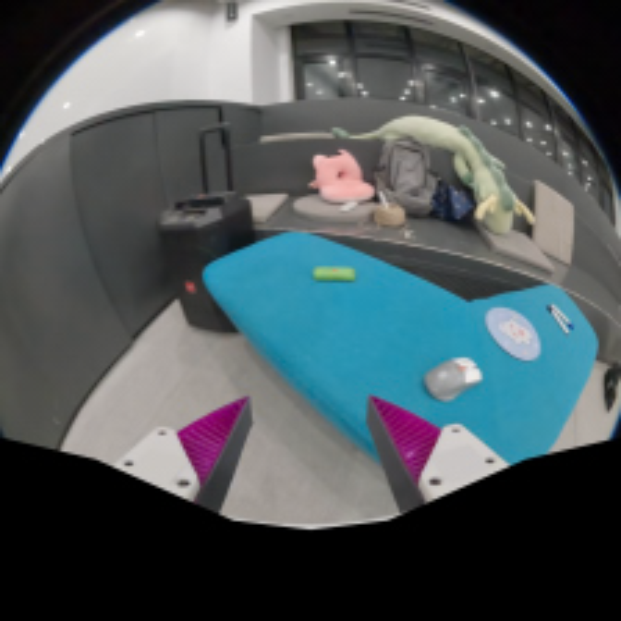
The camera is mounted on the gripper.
Q: Tell me how far into the scene the teal-topped table at x=334, y=320 sits, measured from the camera. (Unit: cm)
A: 53.6
Q: Tell me how far into the scene the mouse at x=453, y=378 sits, measured from the camera. (Unit: cm)
A: 35.9
Q: Tell me how far into the scene the black case at x=200, y=264 sits, measured from the camera. (Unit: cm)
A: 81.2
Q: Tell me how far into the scene pixel x=317, y=187 sits, measured from the camera. (Unit: cm)
A: 123.9
Q: Tell me how far into the scene the pale floor at x=126, y=389 sits, measured from the camera. (Unit: cm)
A: 81.6
Q: Tell me how far into the scene pixel x=167, y=248 sits, measured from the camera. (Unit: cm)
A: 80.7
Q: I want the one farther from the camera, pixel x=456, y=145 or pixel x=386, y=322.
A: pixel x=456, y=145
